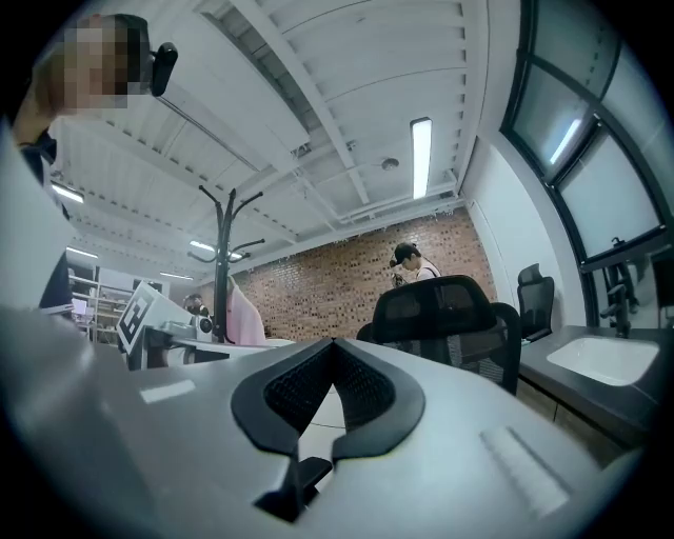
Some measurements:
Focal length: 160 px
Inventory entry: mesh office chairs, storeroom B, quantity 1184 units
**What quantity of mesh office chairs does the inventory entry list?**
The entry lists 1184 units of mesh office chairs.

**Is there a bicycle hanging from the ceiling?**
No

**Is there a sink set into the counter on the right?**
Yes, a white sink is set into the dark counter on the right.

**Let me know the depth of the spot at pixel (339, 145). A rough figure will do.**
around 5 ft

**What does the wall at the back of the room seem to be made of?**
Brick

